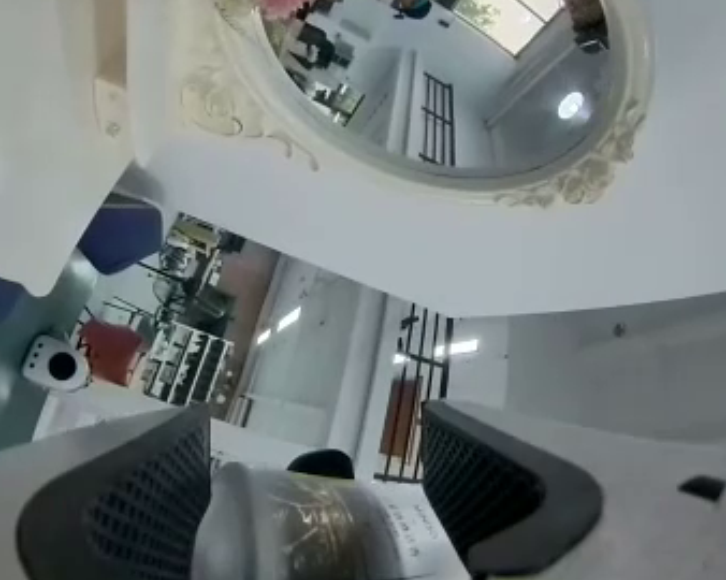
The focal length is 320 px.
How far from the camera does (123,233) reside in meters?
0.812

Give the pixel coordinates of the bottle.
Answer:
[329,576]

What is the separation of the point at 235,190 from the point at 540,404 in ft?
14.846

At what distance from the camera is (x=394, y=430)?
335.8 cm

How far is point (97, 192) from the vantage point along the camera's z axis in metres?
0.495

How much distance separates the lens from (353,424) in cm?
287.4

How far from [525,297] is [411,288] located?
0.396 meters

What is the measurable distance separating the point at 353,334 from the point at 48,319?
98.94 inches

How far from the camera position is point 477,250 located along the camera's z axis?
807 millimetres

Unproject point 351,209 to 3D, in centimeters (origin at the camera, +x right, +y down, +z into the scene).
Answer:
(-2.5, -18.6, 73.2)

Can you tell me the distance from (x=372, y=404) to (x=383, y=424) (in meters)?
0.213

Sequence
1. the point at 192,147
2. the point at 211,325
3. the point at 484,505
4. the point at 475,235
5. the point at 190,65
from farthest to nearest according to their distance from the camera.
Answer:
the point at 211,325 > the point at 475,235 > the point at 192,147 > the point at 190,65 > the point at 484,505

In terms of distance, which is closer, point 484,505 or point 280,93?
point 484,505

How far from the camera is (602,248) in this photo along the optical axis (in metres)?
0.696

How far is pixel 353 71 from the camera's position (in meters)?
5.159

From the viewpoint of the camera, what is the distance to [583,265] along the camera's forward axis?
789 mm

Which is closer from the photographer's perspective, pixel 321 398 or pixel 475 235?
pixel 475 235

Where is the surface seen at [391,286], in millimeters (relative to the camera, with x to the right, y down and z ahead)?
(109, -12, 1227)
